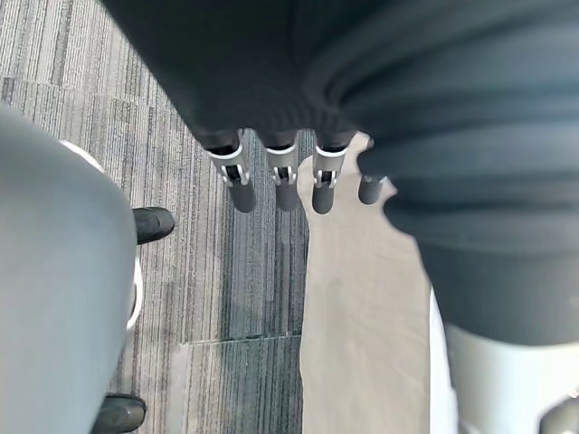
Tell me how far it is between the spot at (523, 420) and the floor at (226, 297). ~22.0 in
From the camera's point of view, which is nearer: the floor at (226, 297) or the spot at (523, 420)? the spot at (523, 420)
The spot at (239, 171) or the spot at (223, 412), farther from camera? the spot at (223, 412)
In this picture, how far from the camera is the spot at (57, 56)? ~20.4 in
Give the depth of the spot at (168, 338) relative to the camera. ~20.8 in
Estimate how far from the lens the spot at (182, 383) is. ~20.9 in
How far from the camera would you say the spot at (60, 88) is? ~20.3 in
